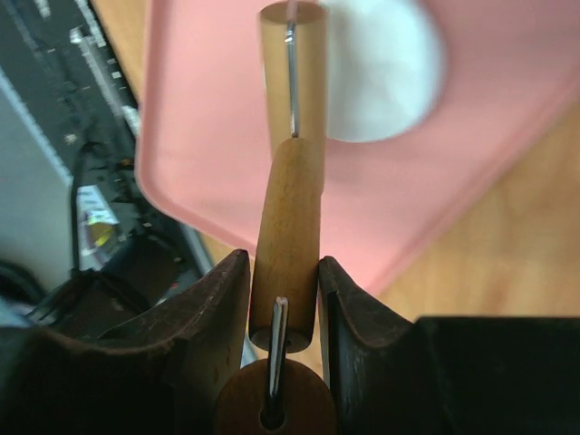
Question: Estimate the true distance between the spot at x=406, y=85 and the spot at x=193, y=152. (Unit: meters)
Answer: 0.173

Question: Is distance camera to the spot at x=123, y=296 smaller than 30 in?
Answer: Yes.

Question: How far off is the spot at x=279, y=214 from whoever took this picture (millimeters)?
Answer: 143

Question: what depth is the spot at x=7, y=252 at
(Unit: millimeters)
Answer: 551

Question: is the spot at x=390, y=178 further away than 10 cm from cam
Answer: Yes.

